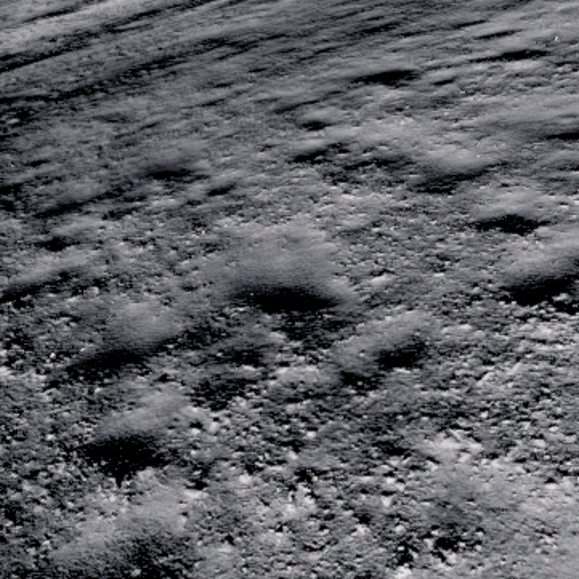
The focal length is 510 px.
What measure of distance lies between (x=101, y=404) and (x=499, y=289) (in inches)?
142

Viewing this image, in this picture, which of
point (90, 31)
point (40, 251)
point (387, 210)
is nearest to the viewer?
point (387, 210)

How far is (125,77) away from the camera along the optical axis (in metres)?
14.8

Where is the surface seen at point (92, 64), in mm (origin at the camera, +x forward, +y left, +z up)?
(18376, 6820, 7887)

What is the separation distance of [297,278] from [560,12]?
7890 millimetres

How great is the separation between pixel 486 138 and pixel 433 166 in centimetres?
87

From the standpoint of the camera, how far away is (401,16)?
11.5m

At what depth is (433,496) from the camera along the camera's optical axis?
127 inches

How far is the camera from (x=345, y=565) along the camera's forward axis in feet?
10.1

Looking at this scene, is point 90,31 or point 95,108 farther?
point 90,31

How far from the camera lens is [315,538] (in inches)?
127

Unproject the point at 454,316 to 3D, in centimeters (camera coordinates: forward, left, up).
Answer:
(428, -142, -23)

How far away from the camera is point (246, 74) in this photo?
1152cm

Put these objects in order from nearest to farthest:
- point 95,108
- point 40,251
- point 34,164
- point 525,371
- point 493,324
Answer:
point 525,371 < point 493,324 < point 40,251 < point 34,164 < point 95,108

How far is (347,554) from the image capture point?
10.2 ft

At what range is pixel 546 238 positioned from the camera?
4.72 metres

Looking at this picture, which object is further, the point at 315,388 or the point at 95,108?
the point at 95,108

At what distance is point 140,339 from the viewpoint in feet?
17.1

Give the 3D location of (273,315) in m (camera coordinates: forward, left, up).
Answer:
(4.93, 0.13, -0.24)

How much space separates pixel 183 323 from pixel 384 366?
2139mm

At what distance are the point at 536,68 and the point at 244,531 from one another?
25.2ft

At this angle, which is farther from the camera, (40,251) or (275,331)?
(40,251)

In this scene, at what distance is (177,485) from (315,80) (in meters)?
8.25
